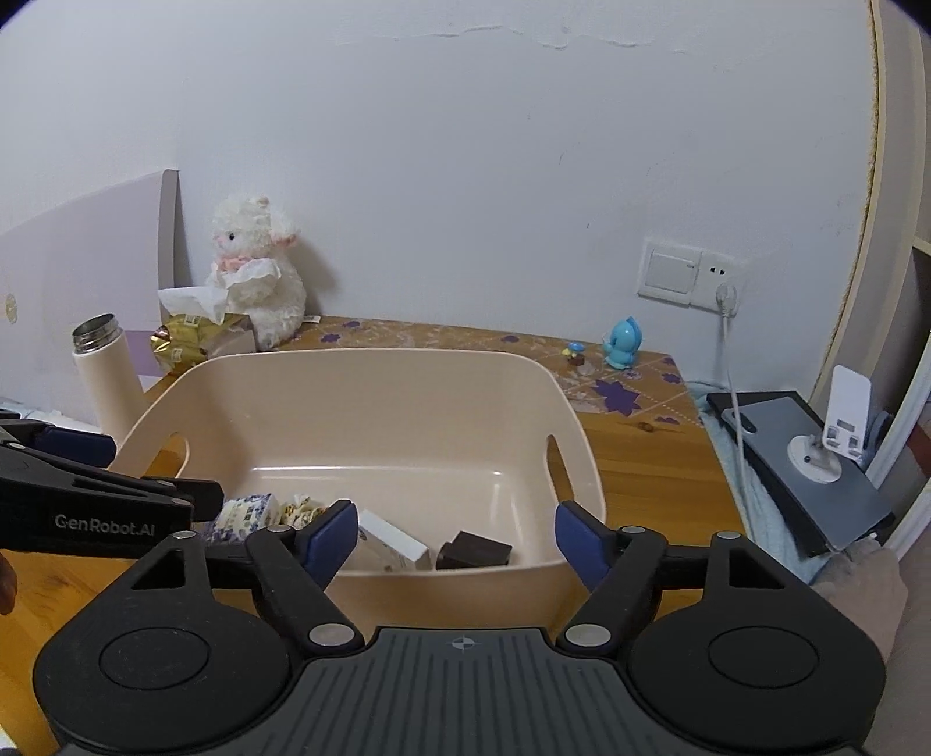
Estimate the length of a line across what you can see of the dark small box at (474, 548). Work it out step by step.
Real span ~ 5.0 cm
Edge pixels: (439, 551), (512, 546)
Span in the image = sqrt((512 - 439)**2 + (551 - 546)**2) = 73 px
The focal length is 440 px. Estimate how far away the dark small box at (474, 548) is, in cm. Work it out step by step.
Distance from the camera = focal length * real span / span in the image = 440 * 5.0 / 73 = 30.1 cm
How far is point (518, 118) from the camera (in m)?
0.485
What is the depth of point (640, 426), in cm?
46.9
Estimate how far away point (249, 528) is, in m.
0.280
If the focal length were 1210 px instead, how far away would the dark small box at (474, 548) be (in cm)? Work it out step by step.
Distance from the camera = focal length * real span / span in the image = 1210 * 5.0 / 73 = 82.9 cm
